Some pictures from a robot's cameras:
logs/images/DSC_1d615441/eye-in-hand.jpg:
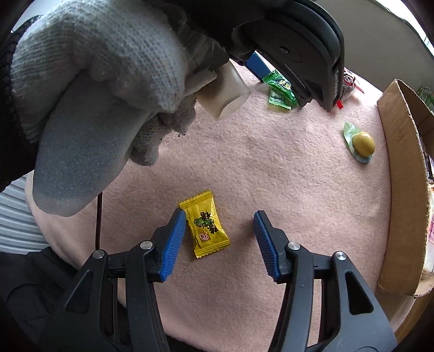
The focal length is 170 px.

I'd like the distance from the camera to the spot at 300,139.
Around 14.6 cm.
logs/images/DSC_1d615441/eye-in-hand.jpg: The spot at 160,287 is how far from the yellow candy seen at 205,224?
I'd say 7.2 cm.
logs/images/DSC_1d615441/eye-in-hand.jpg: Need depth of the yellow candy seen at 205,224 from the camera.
Estimated at 11.8 cm.
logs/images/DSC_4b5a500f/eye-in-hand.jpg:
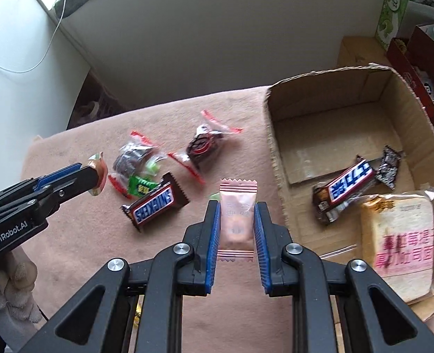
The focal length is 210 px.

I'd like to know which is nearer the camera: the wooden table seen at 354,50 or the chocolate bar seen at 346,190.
The closer one is the chocolate bar.
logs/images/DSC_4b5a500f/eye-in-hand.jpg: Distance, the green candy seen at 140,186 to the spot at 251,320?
Straight line: 20.2 cm.
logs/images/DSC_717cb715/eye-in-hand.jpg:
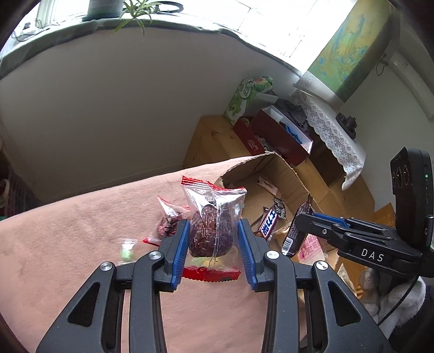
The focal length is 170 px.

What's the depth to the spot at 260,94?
Estimated at 69.9 cm.
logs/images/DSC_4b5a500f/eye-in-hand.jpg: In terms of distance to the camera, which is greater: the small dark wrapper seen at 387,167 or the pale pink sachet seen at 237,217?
The small dark wrapper sits farther back.
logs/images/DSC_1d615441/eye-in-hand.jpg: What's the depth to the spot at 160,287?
Close to 11.2 cm.
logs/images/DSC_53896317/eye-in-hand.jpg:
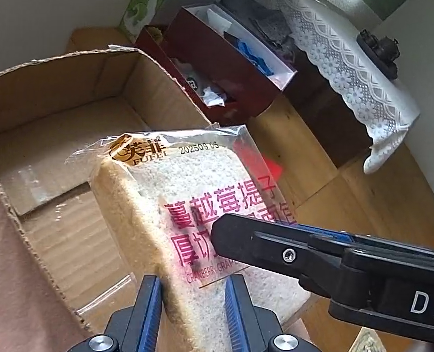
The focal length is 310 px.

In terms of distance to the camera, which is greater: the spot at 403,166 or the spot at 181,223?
The spot at 403,166 is farther.
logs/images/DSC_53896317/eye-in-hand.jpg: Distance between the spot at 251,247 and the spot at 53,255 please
The distance is about 15.1 cm.
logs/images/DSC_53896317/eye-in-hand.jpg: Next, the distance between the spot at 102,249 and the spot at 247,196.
I get 12.5 cm.
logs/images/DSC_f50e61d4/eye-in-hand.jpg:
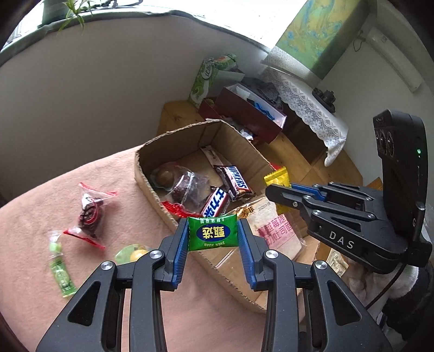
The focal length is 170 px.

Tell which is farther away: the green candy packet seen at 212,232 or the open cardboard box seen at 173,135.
The open cardboard box, I'd say.
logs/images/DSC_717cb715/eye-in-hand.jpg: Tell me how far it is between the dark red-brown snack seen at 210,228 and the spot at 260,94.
That's roughly 76.8 cm.
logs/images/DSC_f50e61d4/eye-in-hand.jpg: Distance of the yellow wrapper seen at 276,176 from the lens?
Estimated at 16.6 cm.
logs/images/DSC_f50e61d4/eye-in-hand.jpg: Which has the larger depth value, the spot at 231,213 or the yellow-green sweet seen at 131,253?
The spot at 231,213 is further away.
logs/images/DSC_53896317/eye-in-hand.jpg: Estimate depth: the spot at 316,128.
Roughly 138.3 cm from the viewpoint.
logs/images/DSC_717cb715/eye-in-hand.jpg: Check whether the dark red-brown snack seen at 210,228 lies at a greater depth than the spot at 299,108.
No
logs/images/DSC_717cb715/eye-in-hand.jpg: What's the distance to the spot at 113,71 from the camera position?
Looks like 37.8 cm.
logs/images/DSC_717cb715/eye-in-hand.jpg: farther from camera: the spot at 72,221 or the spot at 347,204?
I'd go with the spot at 347,204.
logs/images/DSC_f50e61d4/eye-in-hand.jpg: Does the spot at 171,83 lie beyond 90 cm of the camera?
No
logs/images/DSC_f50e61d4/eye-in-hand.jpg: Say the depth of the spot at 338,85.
Somewhere near 137.9 cm.
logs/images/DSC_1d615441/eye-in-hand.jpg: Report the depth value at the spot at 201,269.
Around 11.6 cm.
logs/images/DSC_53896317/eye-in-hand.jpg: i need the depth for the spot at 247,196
Estimated at 15.9 cm.
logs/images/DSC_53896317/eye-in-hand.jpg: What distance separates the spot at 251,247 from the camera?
I'd estimate 12.2 cm.
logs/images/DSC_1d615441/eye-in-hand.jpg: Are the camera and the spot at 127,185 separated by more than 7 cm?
Yes
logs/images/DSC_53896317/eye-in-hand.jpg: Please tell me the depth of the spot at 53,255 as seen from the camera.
Approximately 19.4 cm.
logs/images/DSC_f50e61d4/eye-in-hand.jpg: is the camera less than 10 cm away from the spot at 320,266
Yes
